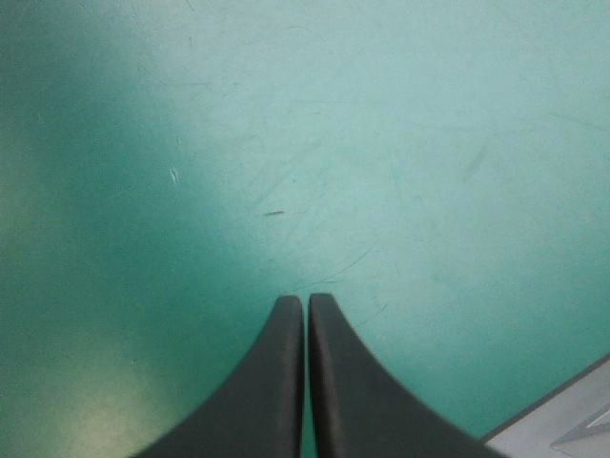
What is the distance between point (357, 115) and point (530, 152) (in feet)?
0.271

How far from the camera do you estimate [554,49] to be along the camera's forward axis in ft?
0.774

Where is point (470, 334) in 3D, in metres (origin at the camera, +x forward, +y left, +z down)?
(0.206, -0.073, 0.056)

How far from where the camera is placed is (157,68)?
0.769ft

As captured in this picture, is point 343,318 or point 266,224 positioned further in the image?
point 266,224

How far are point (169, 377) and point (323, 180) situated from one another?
110 millimetres

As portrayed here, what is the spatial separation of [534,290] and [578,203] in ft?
0.152

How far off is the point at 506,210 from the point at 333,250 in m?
0.082

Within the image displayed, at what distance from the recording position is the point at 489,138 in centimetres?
22.6

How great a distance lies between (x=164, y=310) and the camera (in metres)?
0.208

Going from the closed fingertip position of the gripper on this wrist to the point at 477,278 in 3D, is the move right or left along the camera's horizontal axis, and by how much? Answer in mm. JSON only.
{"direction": "right", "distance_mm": 77}

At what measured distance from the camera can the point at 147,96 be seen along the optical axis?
23.1 centimetres

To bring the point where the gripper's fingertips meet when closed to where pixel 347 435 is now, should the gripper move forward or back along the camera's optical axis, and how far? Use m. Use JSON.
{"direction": "back", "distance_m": 0.058}

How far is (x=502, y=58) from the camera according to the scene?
0.235m

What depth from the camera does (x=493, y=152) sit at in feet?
0.735

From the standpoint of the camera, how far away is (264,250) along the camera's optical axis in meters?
0.214

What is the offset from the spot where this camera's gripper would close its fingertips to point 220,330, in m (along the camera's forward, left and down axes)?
(0.086, 0.037, 0.023)

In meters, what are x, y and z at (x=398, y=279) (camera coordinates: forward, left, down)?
(0.211, -0.044, 0.033)

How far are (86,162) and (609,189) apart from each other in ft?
0.800

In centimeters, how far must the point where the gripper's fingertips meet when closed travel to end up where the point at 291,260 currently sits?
9.4

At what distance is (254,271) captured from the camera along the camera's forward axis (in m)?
0.212

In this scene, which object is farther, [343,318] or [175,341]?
[175,341]

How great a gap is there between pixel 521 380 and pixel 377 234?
85 mm

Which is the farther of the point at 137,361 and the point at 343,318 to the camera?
the point at 137,361

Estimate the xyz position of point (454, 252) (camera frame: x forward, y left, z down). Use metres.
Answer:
(0.214, -0.069, 0.021)
